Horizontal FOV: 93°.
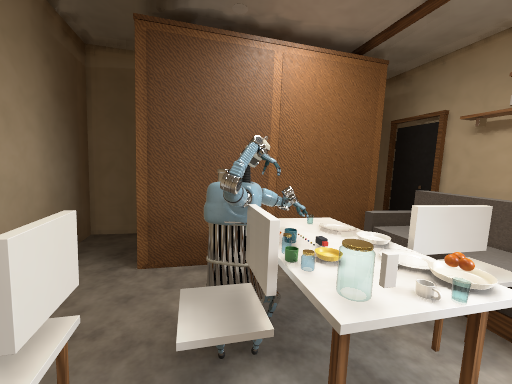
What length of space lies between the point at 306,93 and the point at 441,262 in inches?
96.53

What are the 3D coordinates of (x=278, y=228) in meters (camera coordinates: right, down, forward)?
(0.102, 0.165, 1.102)

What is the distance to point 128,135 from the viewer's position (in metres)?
4.02

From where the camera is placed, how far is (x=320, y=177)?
3.29 meters

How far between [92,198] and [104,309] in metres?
2.55

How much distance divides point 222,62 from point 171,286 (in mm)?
2513

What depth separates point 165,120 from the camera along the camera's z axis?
271.2 cm

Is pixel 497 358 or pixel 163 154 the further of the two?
pixel 163 154

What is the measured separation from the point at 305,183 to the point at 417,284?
89.27 inches

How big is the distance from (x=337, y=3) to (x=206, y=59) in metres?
1.52

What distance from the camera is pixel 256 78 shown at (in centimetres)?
291.7

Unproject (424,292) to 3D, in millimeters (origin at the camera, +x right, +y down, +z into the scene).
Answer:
(699, 417, 1011)

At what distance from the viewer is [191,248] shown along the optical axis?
295.3 centimetres

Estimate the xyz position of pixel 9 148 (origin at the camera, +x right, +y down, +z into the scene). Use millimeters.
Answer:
(-2229, -393, 2204)

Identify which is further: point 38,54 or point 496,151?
point 496,151

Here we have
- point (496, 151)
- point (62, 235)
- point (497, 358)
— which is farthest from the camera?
point (496, 151)

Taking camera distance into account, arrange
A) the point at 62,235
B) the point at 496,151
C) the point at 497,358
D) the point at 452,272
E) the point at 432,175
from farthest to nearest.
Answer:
the point at 432,175 → the point at 496,151 → the point at 497,358 → the point at 452,272 → the point at 62,235

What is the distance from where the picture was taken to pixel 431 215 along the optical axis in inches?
69.10

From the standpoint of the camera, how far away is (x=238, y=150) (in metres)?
2.96

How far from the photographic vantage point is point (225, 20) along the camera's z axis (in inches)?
117.15

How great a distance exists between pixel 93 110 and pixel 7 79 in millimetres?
1747

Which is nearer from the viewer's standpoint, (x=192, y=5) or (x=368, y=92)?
(x=192, y=5)

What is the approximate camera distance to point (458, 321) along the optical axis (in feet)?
6.88
